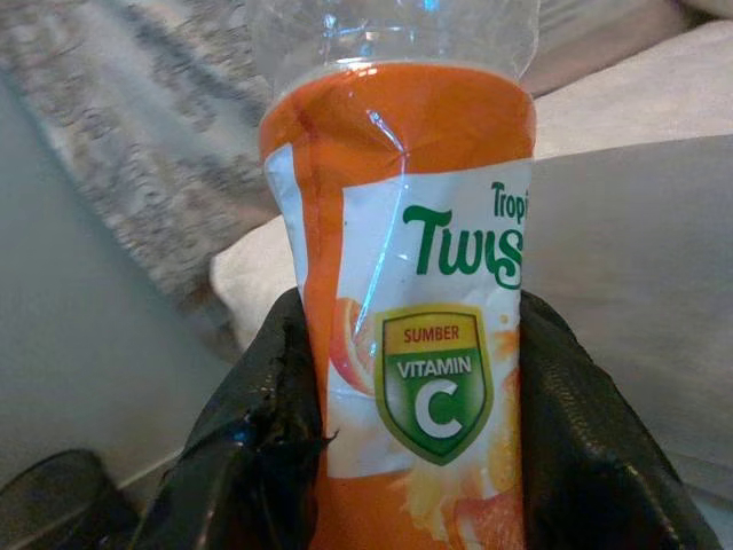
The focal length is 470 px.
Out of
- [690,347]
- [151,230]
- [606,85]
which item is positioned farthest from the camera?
[606,85]

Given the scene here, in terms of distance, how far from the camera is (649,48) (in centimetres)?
96.3

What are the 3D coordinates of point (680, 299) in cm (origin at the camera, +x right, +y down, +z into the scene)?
(14.0, 1.1, 20.7)

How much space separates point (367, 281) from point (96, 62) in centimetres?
77.2

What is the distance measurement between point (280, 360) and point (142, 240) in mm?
700

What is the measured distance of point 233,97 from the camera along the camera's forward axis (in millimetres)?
724

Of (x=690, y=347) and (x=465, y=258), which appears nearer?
(x=465, y=258)

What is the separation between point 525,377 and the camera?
73mm

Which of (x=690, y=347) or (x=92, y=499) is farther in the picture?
(x=92, y=499)

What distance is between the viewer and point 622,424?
0.199 ft

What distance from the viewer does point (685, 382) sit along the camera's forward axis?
0.198m

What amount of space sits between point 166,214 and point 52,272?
0.978 ft

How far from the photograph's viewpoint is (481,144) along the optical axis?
0.068m

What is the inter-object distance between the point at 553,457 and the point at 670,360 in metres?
0.174

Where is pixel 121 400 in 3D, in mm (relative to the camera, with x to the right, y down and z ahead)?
(-466, 244, 907)

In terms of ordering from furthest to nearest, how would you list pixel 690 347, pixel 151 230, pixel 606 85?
pixel 606 85 > pixel 151 230 > pixel 690 347

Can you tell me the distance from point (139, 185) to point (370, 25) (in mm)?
701

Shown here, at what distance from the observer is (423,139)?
0.213 feet

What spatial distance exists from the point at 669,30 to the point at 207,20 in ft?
3.101

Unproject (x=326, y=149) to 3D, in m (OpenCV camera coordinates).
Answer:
(-0.005, -0.018, 0.068)

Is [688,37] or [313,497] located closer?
[313,497]

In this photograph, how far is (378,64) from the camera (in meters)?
0.065

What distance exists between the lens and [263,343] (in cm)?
7.2
